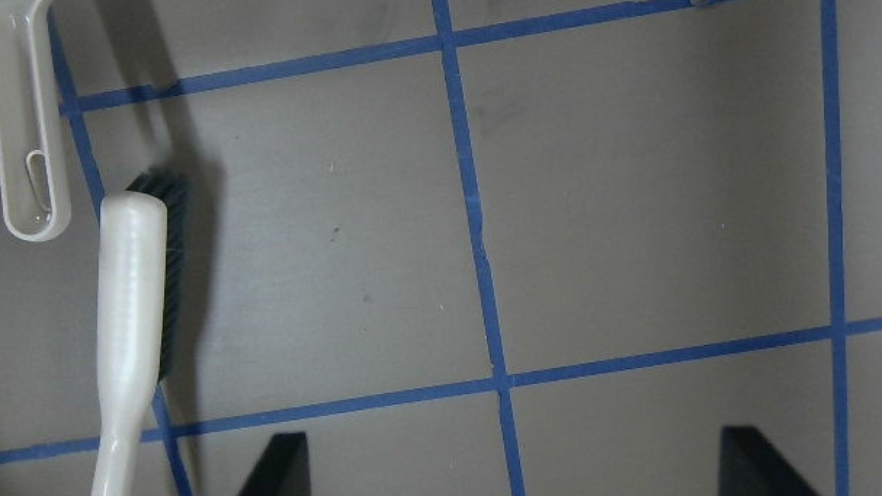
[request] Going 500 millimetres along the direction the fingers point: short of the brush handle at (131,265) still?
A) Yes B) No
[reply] B)
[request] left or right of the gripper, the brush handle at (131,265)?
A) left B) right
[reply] A)
